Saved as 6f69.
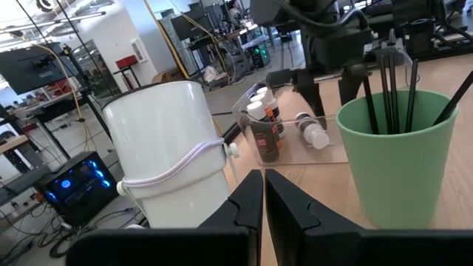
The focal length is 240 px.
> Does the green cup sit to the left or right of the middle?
right
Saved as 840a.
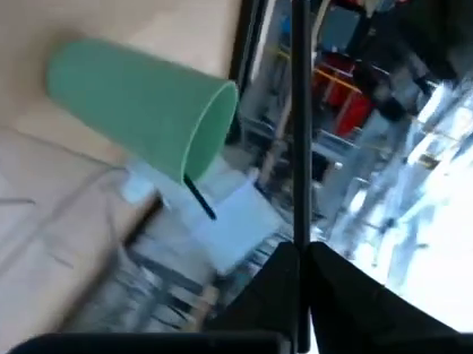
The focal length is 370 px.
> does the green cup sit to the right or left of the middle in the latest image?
left
